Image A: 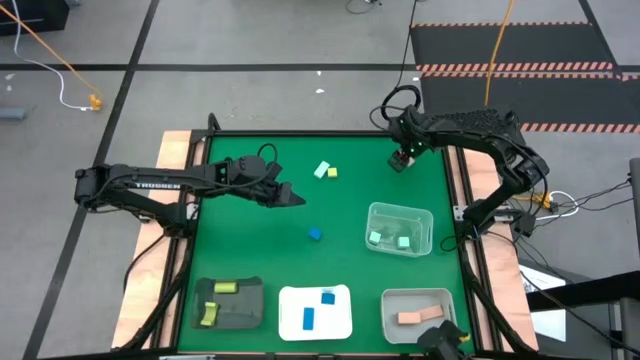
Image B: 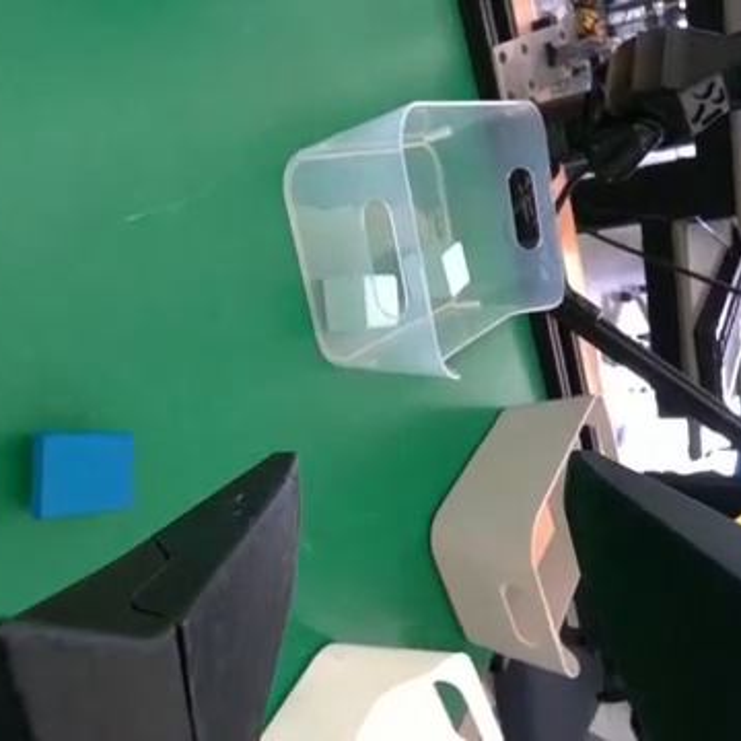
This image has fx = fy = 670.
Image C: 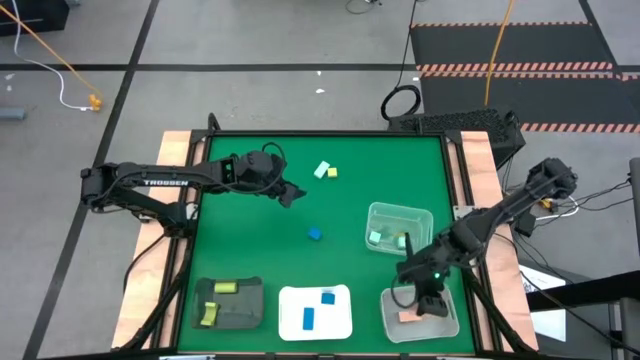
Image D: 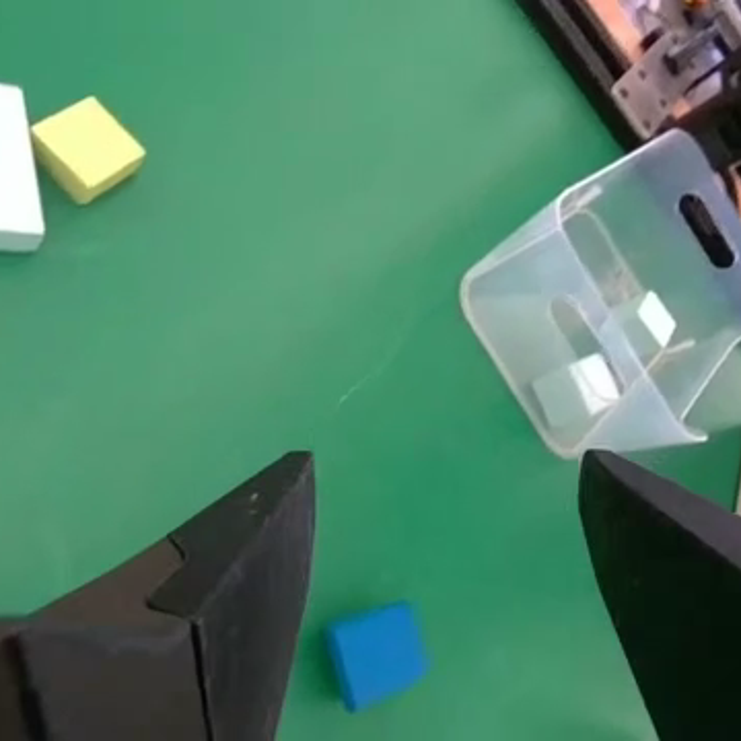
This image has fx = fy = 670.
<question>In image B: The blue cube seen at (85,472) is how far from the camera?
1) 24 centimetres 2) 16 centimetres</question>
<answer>1</answer>
